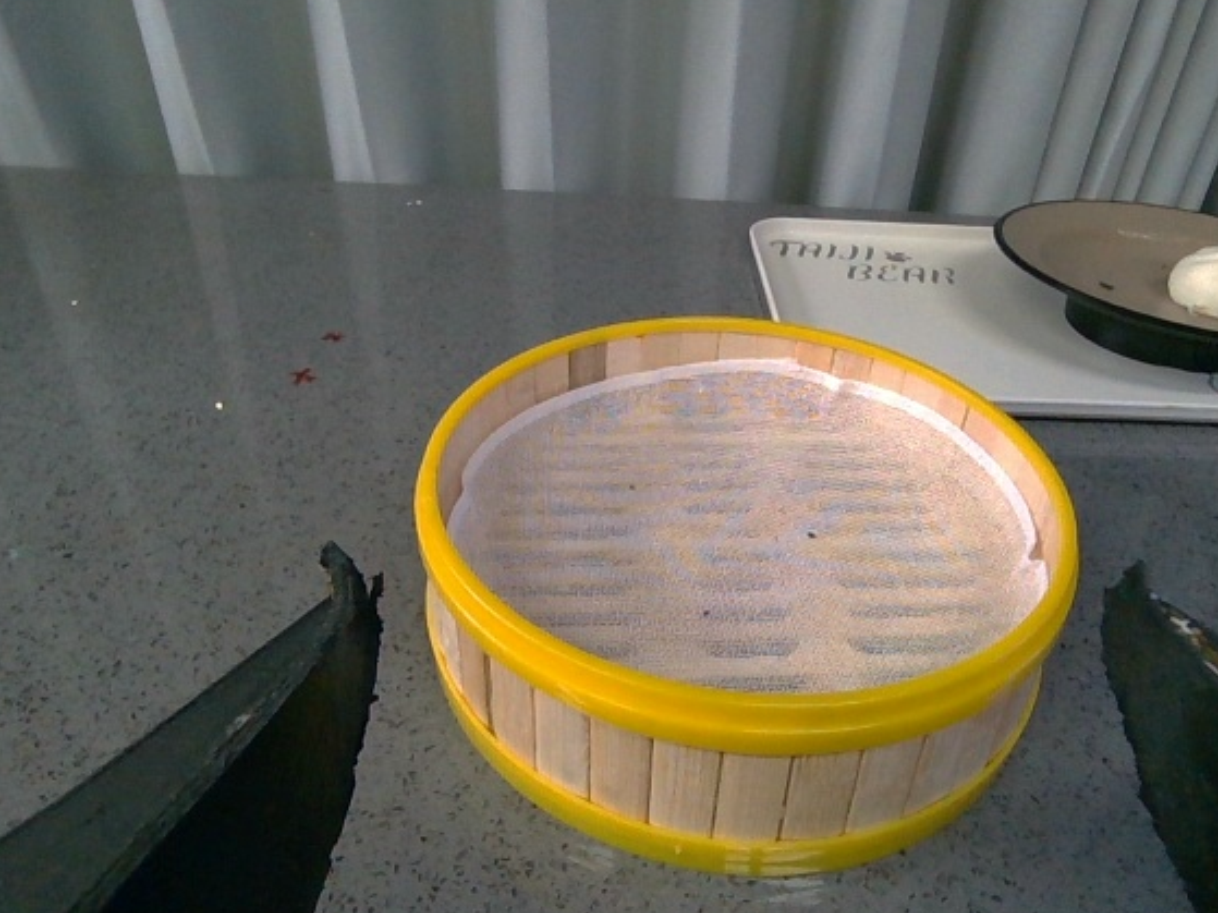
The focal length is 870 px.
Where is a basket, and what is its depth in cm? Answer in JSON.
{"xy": [715, 776], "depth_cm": 21.7}
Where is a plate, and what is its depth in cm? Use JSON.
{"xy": [1107, 253], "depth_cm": 58.3}
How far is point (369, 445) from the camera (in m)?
0.409
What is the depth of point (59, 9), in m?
0.699
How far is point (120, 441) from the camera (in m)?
0.404
